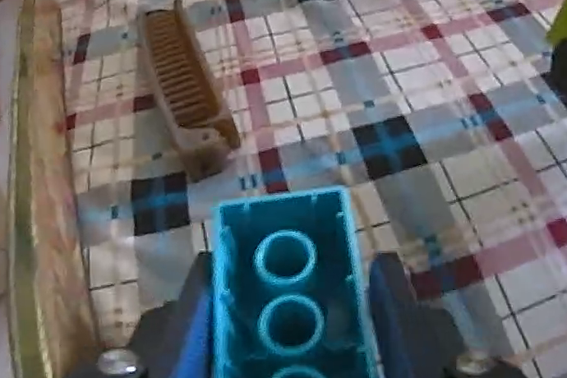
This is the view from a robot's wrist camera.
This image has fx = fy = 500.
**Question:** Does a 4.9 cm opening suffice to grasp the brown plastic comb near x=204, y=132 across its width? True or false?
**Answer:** True

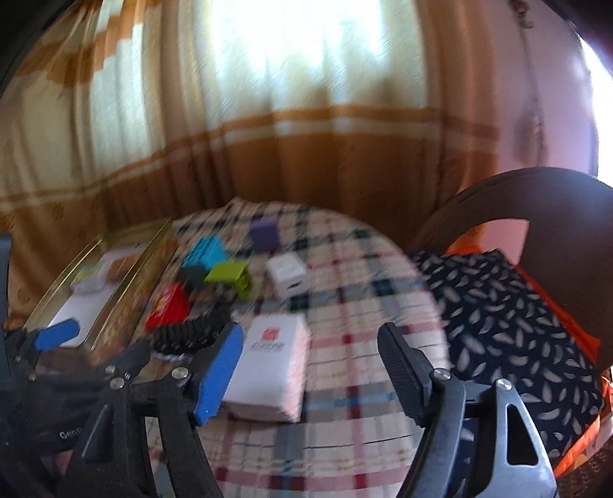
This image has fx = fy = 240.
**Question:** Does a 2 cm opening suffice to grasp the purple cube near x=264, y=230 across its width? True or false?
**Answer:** False

